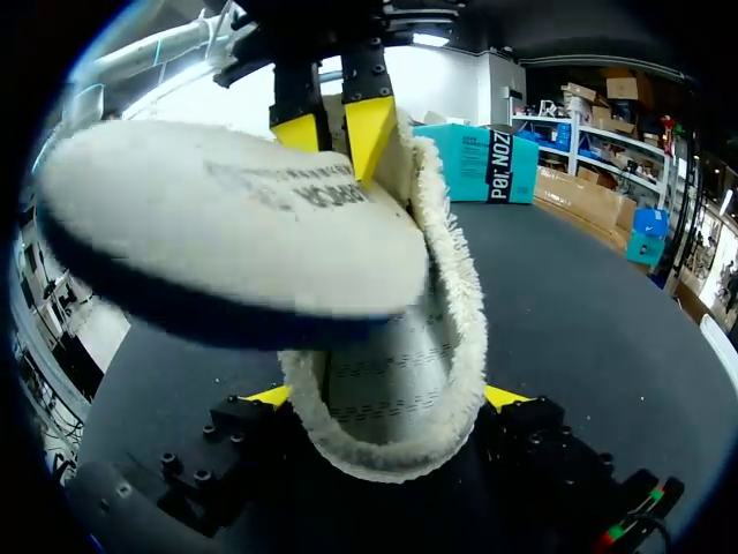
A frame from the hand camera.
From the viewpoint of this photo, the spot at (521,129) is 245cm away.
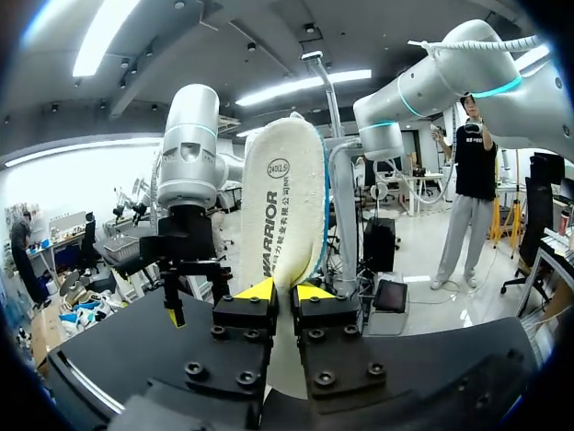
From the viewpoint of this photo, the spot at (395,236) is 133cm away.
